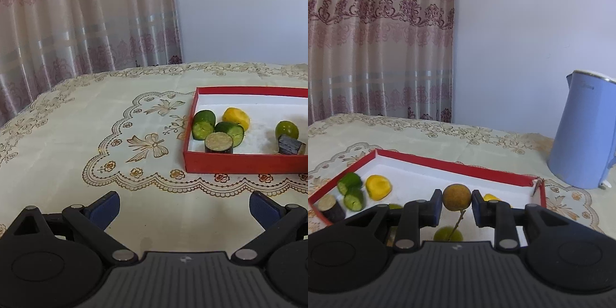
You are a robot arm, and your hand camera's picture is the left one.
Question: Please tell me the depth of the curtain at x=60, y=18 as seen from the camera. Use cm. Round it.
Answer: Its depth is about 65cm.

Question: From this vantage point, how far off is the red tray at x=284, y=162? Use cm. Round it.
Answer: Depth: 22cm.

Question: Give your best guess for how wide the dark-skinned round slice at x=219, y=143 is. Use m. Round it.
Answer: It measures about 0.03m.

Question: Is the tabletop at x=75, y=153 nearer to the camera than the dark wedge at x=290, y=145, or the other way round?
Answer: Going with the dark wedge.

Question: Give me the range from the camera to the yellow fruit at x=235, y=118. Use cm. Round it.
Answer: Depth: 30cm.

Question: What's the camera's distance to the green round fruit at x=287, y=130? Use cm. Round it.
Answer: The depth is 25cm.

